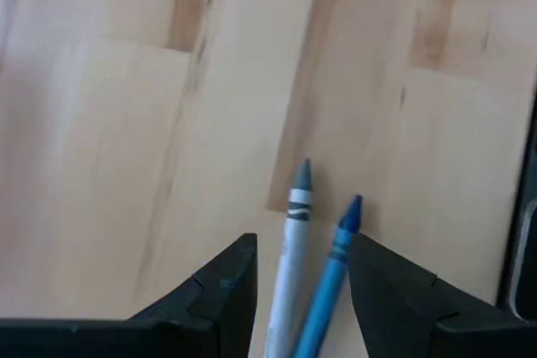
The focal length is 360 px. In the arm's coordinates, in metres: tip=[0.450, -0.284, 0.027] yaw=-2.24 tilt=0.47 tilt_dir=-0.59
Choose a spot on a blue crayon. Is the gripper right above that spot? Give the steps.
Blue crayon: at (329, 277)
Where the gripper would land: (304, 248)
Gap right in the image ~ 0.010 m
Gap up in the image ~ -0.011 m
Image right, in the arm's axes = (cos(yaw), sin(yaw)) = (cos(-2.24), sin(-2.24)) = (-0.620, -0.784)
Image up, in the arm's axes = (-sin(yaw), cos(yaw)) = (0.784, -0.620)
Move = gap right * image right + gap up * image up = 0.010 * (-0.620, -0.784) + (-0.011) * (0.784, -0.620) = (-0.015, -0.001) m
Target = tip + move = (0.450, -0.284) + (-0.015, -0.001) = (0.435, -0.285) m
Distance to move = sqrt((-0.015)**2 + (-0.001)**2) = 0.015 m
Lined up (within 0.02 m)? 0.015 < 0.02, so yes
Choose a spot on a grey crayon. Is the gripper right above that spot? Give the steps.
Grey crayon: at (289, 276)
Where the gripper would land: (304, 248)
Gap right in the image ~ -0.006 m
Gap up in the image ~ -0.011 m
Image right, in the arm's axes = (cos(yaw), sin(yaw)) = (cos(-2.24), sin(-2.24)) = (-0.620, -0.784)
Image up, in the arm's axes = (-sin(yaw), cos(yaw)) = (0.784, -0.620)
Move = gap right * image right + gap up * image up = -0.006 * (-0.620, -0.784) + (-0.011) * (0.784, -0.620) = (-0.005, 0.012) m
Target = tip + move = (0.450, -0.284) + (-0.005, 0.012) = (0.445, -0.272) m
Distance to move = sqrt((-0.005)**2 + 0.012**2) = 0.013 m
Lined up (within 0.02 m)? 0.013 < 0.02, so yes
